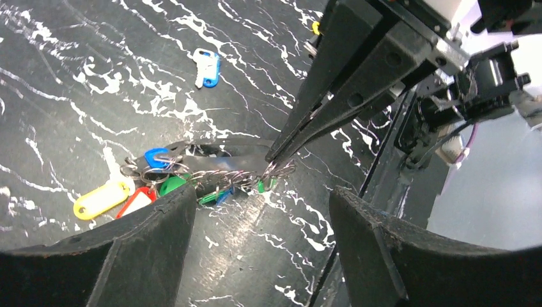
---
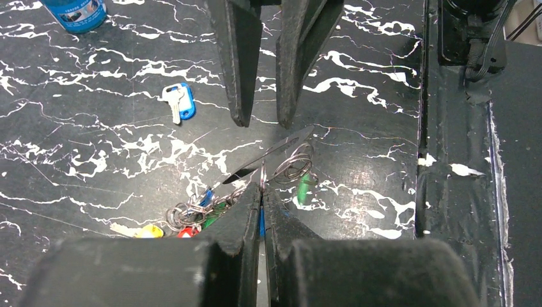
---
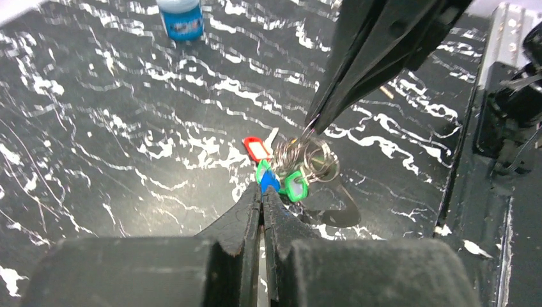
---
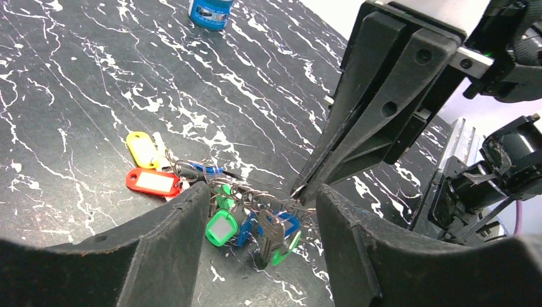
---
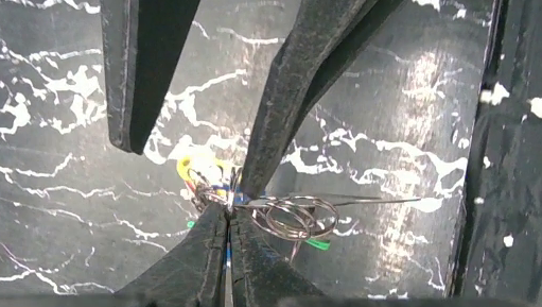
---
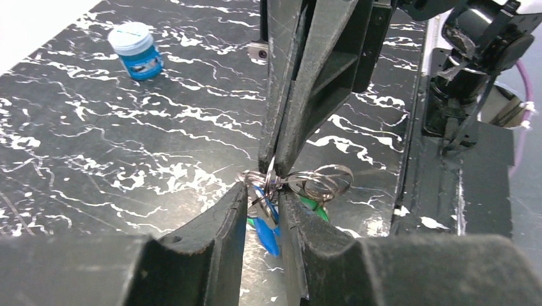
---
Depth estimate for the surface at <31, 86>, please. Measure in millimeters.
Approximately 483 mm.

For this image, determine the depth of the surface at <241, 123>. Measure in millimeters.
Approximately 415 mm.

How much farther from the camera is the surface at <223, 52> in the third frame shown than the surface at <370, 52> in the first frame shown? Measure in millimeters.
285 mm.

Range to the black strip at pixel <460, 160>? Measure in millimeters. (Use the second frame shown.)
Approximately 273 mm.

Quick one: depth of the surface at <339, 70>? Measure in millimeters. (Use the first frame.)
Approximately 159 mm.

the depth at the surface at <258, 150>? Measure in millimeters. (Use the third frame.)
Approximately 342 mm.

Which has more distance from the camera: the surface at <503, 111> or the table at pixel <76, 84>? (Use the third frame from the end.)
The surface at <503, 111>.

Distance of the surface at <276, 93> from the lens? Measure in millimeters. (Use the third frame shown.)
Approximately 395 mm.

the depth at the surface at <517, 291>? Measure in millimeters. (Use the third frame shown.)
Approximately 274 mm.

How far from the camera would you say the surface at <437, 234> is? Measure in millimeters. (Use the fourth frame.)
Approximately 381 mm.

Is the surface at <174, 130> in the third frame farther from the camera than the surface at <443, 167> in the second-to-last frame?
Yes.

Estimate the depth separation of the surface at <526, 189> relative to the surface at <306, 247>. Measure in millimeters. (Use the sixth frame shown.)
Approximately 268 mm.

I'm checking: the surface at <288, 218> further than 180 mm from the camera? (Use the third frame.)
No.

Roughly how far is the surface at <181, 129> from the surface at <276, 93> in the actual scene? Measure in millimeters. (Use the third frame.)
Approximately 141 mm.

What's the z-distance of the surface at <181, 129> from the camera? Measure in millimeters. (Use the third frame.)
Approximately 356 mm.

